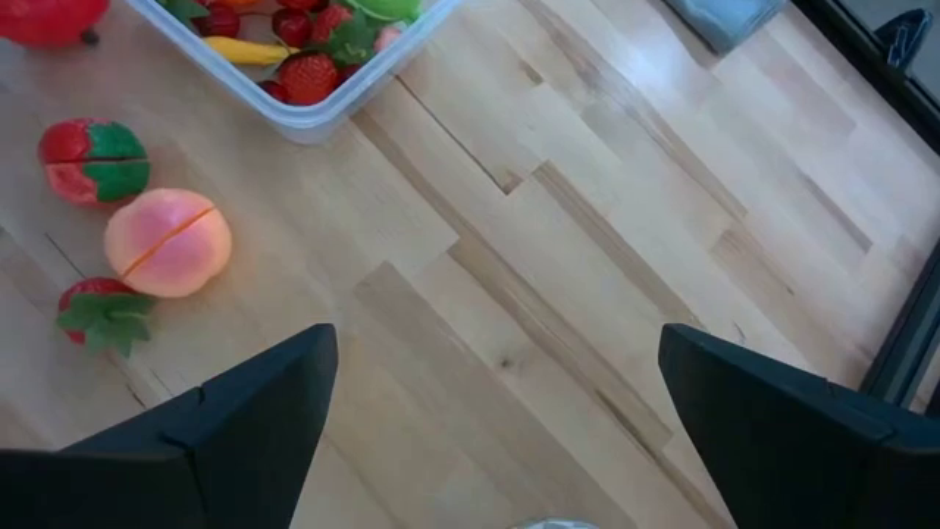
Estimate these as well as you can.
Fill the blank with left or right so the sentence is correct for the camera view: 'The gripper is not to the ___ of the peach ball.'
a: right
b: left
b
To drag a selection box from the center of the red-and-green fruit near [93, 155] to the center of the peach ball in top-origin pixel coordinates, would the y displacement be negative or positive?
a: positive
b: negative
a
